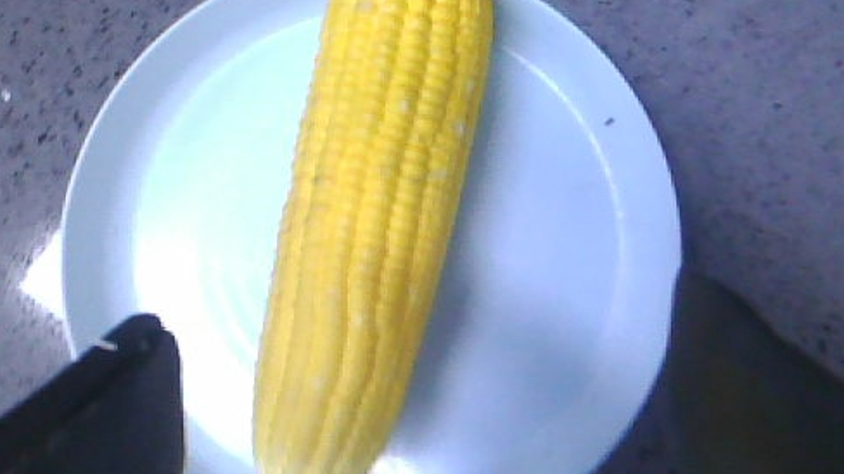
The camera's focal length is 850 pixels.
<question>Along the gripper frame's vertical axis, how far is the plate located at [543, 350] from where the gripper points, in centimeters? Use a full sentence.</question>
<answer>For the arm to point straight at the plate located at [543, 350], its up/down shift in the gripper frame is 8.2 cm down.</answer>
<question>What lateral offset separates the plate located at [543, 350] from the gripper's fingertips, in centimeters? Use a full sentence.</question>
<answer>For the fingers to line up with the plate located at [543, 350], the hand should shift 3.6 cm right.</answer>
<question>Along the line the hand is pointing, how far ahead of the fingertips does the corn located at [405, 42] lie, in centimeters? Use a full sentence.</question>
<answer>Ignoring sideways offset, the corn located at [405, 42] is ahead of the fingertips along the tool axis by 12.9 cm.</answer>
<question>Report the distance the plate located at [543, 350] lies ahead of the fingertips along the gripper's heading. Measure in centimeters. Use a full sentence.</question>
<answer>The forward offset of the plate located at [543, 350] from the gripper's fingertips along the approach axis is 12.3 cm.</answer>
